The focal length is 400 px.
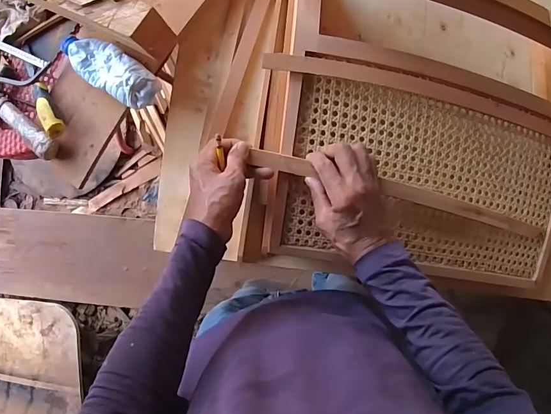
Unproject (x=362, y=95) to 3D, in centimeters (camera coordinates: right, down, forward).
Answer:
(11.7, -15.1, 50.7)

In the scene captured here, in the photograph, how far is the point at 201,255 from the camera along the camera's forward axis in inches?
16.51

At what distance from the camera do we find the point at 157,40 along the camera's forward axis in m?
0.49

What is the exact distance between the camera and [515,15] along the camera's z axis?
472 mm

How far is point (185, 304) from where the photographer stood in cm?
40.1

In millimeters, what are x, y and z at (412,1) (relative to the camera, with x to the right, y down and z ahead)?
(237, -357, 582)

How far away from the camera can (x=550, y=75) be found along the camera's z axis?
21.04 inches

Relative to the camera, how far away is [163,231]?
57.7 cm

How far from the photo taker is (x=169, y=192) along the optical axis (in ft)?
1.89

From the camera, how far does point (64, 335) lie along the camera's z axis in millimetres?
1081

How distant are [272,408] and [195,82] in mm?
461

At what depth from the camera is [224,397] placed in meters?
0.32

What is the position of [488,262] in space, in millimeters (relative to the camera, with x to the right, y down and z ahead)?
(346, 78, 565)
